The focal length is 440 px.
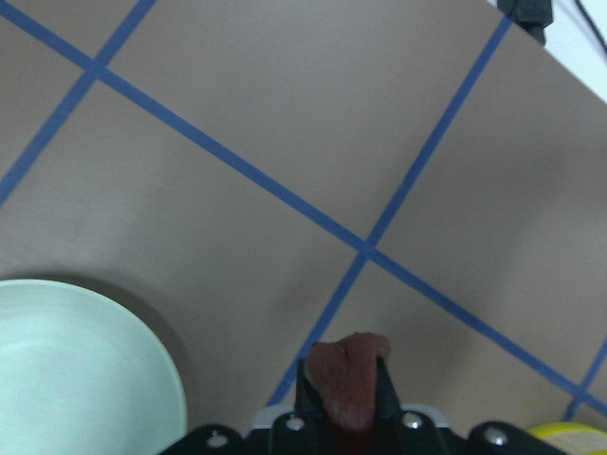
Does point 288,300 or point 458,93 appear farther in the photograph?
point 458,93

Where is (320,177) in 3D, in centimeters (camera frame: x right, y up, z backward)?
(1.0, 3.8, -34.1)

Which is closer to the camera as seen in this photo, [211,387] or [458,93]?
[211,387]

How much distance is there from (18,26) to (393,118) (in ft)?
0.907

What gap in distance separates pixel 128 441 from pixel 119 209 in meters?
0.163

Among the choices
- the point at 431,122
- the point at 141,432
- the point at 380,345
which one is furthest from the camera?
the point at 431,122

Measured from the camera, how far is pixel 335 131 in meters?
0.344

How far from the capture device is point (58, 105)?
0.301m

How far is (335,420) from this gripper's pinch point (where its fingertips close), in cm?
3.4

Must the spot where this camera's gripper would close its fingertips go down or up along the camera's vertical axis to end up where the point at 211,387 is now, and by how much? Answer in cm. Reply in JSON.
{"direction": "down", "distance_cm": 5.9}

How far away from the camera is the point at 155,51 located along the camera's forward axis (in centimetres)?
31.5

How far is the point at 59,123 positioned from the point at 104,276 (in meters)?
0.110

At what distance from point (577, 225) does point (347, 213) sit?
0.706 feet

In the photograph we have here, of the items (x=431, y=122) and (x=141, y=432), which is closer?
(x=141, y=432)

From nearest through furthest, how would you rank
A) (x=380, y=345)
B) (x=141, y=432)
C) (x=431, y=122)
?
(x=380, y=345) < (x=141, y=432) < (x=431, y=122)

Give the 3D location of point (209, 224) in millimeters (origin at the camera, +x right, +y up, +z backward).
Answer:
(-72, 2, -322)

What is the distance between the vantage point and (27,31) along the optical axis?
0.298 meters

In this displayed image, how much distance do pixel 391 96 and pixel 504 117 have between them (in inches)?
4.11

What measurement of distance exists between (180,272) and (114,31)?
177mm

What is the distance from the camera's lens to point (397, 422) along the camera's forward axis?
11.4 centimetres

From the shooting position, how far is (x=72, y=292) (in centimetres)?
28.3

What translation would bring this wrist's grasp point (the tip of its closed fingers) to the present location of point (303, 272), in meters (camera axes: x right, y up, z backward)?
(-0.015, 0.023, -0.177)

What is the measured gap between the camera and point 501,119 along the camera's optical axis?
0.376 m

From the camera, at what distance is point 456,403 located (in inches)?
14.37

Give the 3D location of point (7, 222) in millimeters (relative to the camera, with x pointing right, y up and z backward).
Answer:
(-202, 3, -294)

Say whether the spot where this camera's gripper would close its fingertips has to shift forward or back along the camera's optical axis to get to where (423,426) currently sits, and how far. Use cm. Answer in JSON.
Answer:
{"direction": "back", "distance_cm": 4.9}

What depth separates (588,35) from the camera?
45.2 cm
